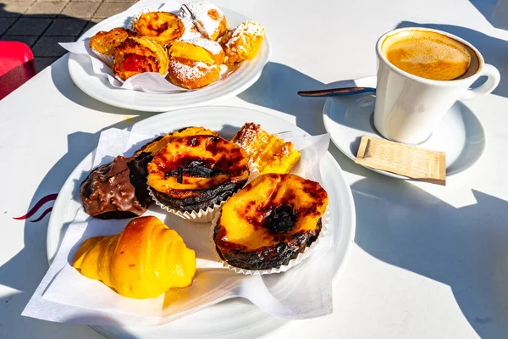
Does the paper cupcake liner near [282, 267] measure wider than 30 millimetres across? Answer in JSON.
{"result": true}

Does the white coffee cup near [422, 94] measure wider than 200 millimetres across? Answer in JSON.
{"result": false}

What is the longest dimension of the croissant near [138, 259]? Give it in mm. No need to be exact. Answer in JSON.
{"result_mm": 75}

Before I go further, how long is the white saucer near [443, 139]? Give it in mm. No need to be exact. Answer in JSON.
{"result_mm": 136}

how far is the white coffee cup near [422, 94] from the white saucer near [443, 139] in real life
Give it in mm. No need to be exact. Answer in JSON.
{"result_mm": 61}

